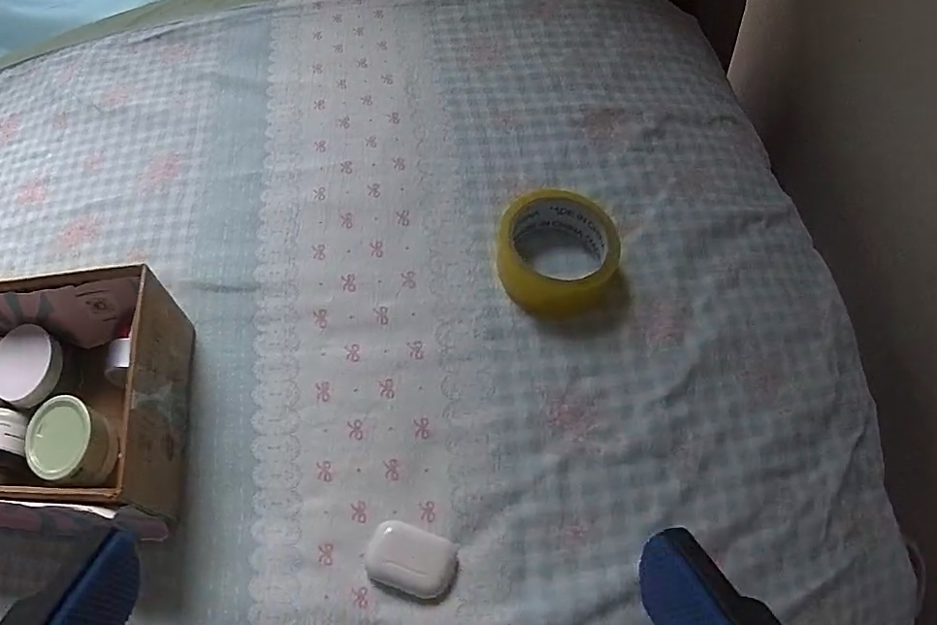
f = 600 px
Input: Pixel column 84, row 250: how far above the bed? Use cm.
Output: 0.0
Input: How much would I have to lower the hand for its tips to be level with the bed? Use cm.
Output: 26.6
